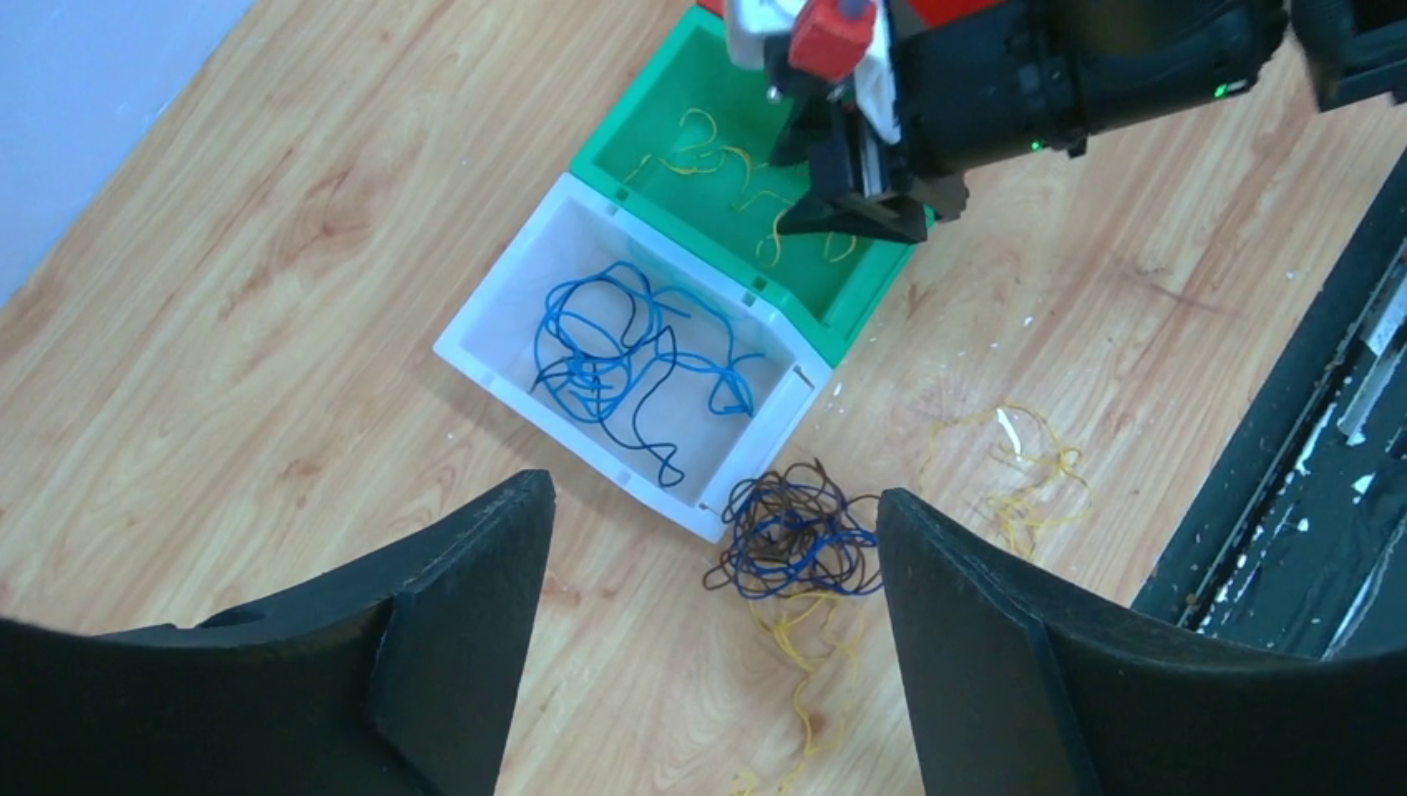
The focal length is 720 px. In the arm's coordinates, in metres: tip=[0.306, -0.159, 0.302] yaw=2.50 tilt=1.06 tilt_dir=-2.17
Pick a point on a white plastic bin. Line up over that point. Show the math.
White plastic bin: at (578, 232)
Where the gripper would land: (752, 526)
Error right in the image ≈ -0.102 m
Error up in the image ≈ 0.166 m
Image right, in the arm's axes = (cos(yaw), sin(yaw)) = (cos(2.50), sin(2.50)) = (-0.801, 0.598)
Image up, in the arm's axes = (-sin(yaw), cos(yaw)) = (-0.598, -0.801)
Move = error right × image right + error up × image up = -0.102 × (-0.801, 0.598) + 0.166 × (-0.598, -0.801) = (-0.018, -0.194) m
Target = tip + move = (0.306, -0.159) + (-0.018, -0.194) = (0.288, -0.353) m
Distance to move = √((-0.018)² + (-0.194)²) = 0.195 m
Lined up already (within 0.02 m)? 0.195 ≥ 0.02, so no
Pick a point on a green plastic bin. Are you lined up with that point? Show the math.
Green plastic bin: at (715, 216)
Where the gripper would land: (752, 526)
Error right in the image ≈ -0.025 m
Error up in the image ≈ 0.195 m
Image right, in the arm's axes = (cos(yaw), sin(yaw)) = (cos(2.50), sin(2.50)) = (-0.801, 0.598)
Image up, in the arm's axes = (-sin(yaw), cos(yaw)) = (-0.598, -0.801)
Move = error right × image right + error up × image up = -0.025 × (-0.801, 0.598) + 0.195 × (-0.598, -0.801) = (-0.097, -0.171) m
Target = tip + move = (0.306, -0.159) + (-0.097, -0.171) = (0.209, -0.330) m
Distance to move = √((-0.097)² + (-0.171)²) = 0.197 m
Lined up (within 0.02 m)? 0.197 ≥ 0.02, so no
